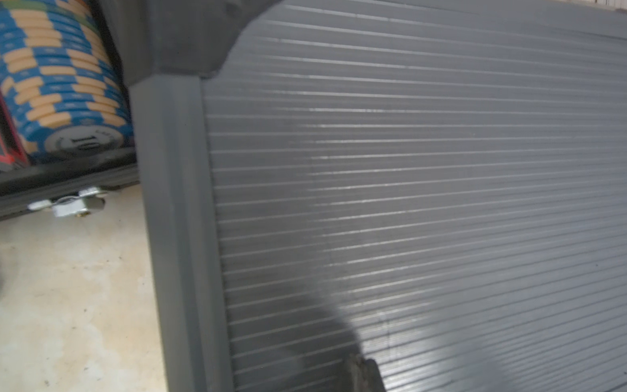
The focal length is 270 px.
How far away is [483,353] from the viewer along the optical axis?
3.95 inches

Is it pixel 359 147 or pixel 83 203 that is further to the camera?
pixel 83 203

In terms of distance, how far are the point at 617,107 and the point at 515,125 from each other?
6.7cm

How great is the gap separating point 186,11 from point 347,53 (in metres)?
0.05

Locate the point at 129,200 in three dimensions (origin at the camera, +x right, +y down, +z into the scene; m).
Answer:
(-0.103, 0.003, 0.170)

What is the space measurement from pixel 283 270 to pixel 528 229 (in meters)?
0.10

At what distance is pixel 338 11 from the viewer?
9.2 cm

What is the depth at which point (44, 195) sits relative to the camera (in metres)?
0.14

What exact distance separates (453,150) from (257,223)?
7.7cm

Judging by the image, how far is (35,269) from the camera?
16.3cm

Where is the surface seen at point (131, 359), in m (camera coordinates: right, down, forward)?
(-0.104, 0.090, 0.168)

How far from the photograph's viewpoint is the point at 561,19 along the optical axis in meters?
0.11

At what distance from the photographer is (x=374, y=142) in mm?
94

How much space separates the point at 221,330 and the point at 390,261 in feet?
0.19

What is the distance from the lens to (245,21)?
0.282 ft

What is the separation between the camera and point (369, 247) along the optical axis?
9.2 cm

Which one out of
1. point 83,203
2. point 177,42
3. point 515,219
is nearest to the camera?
point 177,42

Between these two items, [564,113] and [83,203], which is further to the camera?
[83,203]

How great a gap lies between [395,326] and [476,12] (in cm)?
11.9

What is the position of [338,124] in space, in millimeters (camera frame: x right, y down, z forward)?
(9, -22, 92)

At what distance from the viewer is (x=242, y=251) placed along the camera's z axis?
8.5 cm

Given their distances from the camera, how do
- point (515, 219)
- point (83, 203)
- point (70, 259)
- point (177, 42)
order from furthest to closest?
1. point (70, 259)
2. point (83, 203)
3. point (515, 219)
4. point (177, 42)

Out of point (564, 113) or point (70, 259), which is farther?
point (70, 259)
